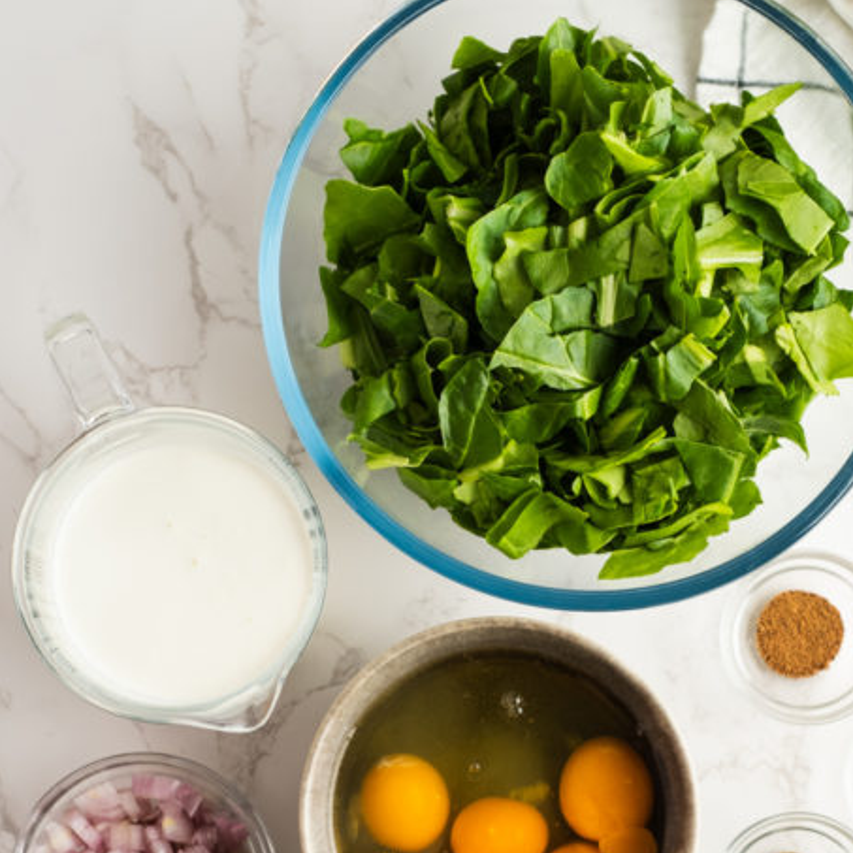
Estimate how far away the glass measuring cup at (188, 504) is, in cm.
92.7
